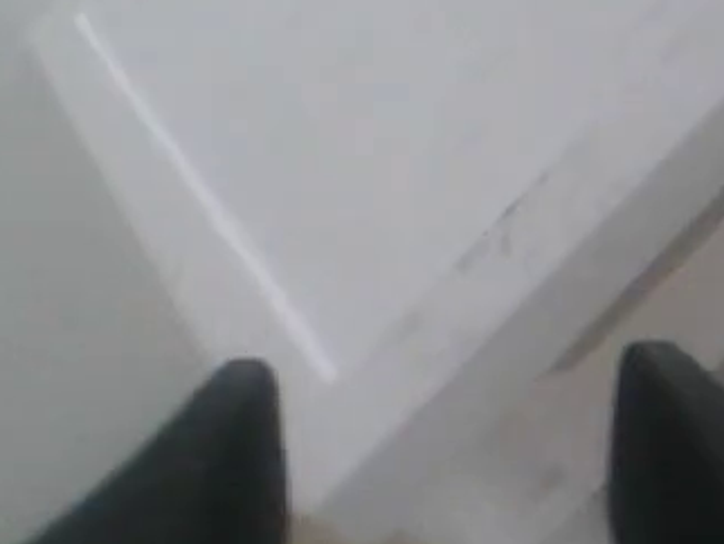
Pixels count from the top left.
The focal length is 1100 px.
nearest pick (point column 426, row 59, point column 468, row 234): point column 468, row 234
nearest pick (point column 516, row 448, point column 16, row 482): point column 516, row 448
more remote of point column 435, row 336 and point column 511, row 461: point column 511, row 461
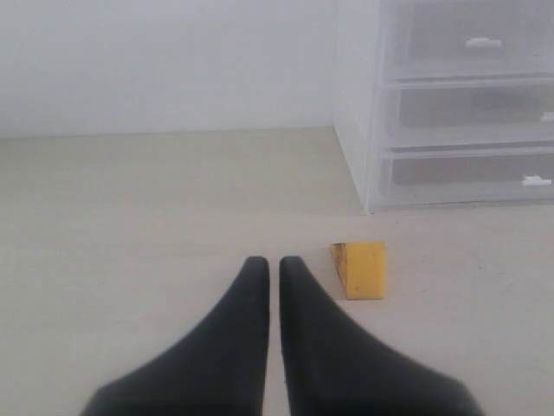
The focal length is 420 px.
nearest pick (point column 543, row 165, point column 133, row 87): point column 543, row 165
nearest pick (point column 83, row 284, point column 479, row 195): point column 83, row 284
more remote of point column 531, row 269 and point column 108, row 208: point column 108, row 208
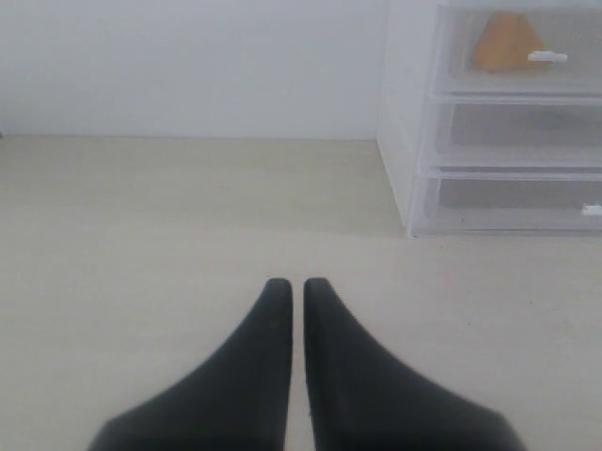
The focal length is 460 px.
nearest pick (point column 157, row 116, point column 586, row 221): point column 586, row 221
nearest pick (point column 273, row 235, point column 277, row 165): point column 273, row 235
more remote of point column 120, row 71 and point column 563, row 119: point column 120, row 71
